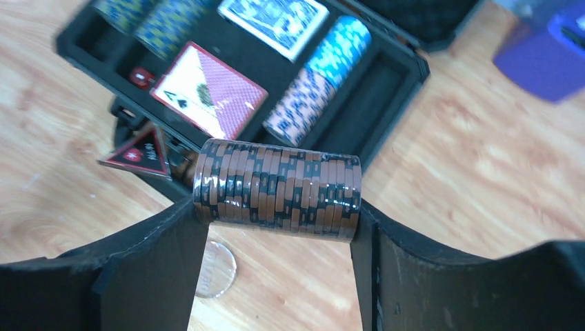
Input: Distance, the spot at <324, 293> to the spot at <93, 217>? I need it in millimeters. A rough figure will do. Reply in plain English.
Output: Between the spot at <324, 293> and the spot at <93, 217>, the distance is 267 millimetres.
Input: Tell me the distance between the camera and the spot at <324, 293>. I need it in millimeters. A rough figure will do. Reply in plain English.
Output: The distance between the lens and the spot at <324, 293> is 320 millimetres.
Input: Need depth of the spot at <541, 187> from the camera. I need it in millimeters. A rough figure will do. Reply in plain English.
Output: The range from the camera to the spot at <541, 187> is 340 millimetres.
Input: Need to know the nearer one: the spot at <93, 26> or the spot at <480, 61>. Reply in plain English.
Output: Between the spot at <93, 26> and the spot at <480, 61>, the one that comes first in depth is the spot at <93, 26>.
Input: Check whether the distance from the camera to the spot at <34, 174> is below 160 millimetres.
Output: No.
